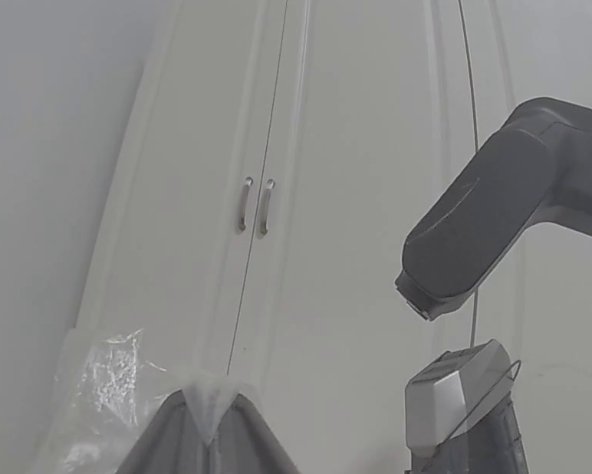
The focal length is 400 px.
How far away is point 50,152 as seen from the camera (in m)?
0.901

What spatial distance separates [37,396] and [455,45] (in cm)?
133.3

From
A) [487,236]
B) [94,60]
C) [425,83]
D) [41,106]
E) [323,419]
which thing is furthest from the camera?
[94,60]

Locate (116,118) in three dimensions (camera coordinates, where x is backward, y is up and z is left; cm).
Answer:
(-102.2, 34.0, 50.8)

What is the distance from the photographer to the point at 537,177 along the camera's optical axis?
162 millimetres

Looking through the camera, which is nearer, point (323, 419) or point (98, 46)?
point (323, 419)

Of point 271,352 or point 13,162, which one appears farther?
point 13,162

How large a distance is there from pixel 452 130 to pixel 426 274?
2.032 feet

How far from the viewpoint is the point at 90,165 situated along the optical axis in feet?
3.357

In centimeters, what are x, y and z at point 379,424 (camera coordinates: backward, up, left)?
(-62.7, -30.2, -14.4)

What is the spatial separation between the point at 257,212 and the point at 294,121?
202 mm

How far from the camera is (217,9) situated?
3.064ft

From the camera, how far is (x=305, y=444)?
64.5 centimetres

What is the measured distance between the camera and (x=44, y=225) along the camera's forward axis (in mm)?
911

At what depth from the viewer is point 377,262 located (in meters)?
0.690

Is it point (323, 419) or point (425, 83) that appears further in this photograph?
point (425, 83)

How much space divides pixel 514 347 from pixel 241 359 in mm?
453

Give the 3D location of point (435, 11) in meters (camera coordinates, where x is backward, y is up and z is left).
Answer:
(-0.759, 0.463, -0.315)

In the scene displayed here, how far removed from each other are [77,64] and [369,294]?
977mm

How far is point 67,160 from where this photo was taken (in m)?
0.960

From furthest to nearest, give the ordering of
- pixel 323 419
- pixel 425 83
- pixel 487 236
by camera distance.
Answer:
pixel 425 83 > pixel 323 419 > pixel 487 236

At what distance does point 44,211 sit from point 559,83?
3.960 ft

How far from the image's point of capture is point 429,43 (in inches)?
29.53
